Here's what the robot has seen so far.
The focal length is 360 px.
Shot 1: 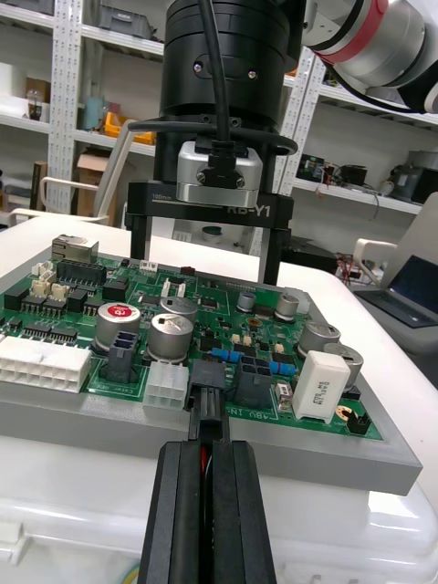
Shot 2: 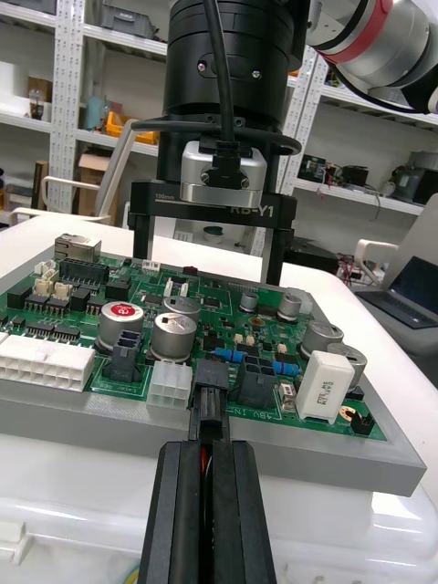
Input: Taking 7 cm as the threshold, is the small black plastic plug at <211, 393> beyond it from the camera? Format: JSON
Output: {"estimate": true}
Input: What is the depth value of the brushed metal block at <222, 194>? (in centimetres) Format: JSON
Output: {"estimate_cm": 18.5}
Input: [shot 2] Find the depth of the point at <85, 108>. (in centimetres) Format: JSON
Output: {"estimate_cm": 229.4}
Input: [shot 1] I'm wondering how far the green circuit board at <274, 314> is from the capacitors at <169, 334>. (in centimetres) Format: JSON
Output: {"estimate_cm": 9.3}
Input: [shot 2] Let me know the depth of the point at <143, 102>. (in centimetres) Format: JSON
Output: {"estimate_cm": 249.9}
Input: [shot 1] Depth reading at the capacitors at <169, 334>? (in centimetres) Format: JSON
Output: {"estimate_cm": 14.7}
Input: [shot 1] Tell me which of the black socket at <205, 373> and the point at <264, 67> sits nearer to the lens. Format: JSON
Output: {"estimate": "black socket at <205, 373>"}
